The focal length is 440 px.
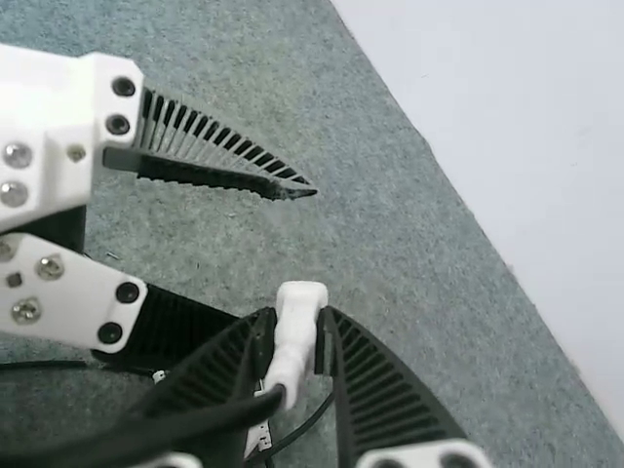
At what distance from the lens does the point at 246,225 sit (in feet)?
1.16

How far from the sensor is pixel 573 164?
0.39 m

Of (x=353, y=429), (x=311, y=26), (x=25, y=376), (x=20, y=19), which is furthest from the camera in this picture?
(x=311, y=26)

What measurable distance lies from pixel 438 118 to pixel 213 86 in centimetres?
23.0

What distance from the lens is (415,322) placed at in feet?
1.24

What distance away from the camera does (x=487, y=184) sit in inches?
17.52

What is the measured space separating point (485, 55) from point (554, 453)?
0.36 metres

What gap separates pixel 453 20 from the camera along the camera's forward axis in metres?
0.42

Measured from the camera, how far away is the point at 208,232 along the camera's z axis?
0.34 metres

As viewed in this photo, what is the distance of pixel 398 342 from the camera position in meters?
0.36

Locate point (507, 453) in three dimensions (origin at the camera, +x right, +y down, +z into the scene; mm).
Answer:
(154, 181, 364)

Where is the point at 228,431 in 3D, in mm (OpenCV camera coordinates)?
(-17, 36, 80)

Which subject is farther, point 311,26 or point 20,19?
point 311,26

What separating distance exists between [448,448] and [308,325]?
2.31 inches

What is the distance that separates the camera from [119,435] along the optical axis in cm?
6.7

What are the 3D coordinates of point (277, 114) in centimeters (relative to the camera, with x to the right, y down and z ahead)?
(-4.0, -11.2, 41.1)

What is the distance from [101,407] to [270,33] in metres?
0.37

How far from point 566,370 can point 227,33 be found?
463 mm

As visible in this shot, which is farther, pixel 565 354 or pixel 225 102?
pixel 565 354

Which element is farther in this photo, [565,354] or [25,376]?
[565,354]

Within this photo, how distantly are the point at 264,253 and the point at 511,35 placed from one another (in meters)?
0.29

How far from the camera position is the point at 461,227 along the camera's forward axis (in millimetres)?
447

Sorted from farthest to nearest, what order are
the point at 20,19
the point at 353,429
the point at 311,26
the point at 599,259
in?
the point at 311,26 > the point at 599,259 > the point at 20,19 > the point at 353,429
